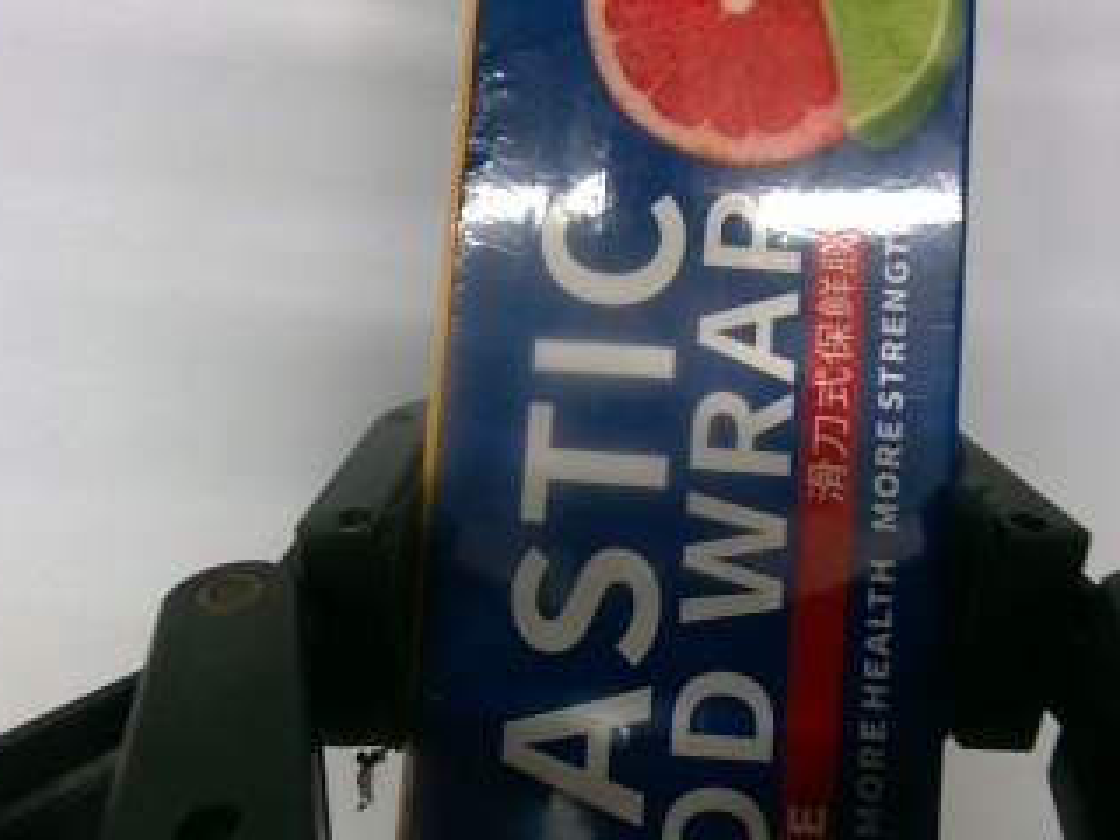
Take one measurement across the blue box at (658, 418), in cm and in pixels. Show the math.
Real size ≈ 5.4 cm
Edge pixels: (431, 409), (955, 430)
Size in pixels = √((955 − 431)² + (430 − 409)²) = 524 px
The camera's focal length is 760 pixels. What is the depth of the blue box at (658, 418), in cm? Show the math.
Distance = focal length × real size / size in pixels = 760 × 5.4 / 524 = 7.8 cm
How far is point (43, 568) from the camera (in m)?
0.132
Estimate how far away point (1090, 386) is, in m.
0.142
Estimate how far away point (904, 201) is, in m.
0.078
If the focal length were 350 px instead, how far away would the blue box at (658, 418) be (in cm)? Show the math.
Distance = focal length × real size / size in pixels = 350 × 5.4 / 524 = 3.6 cm
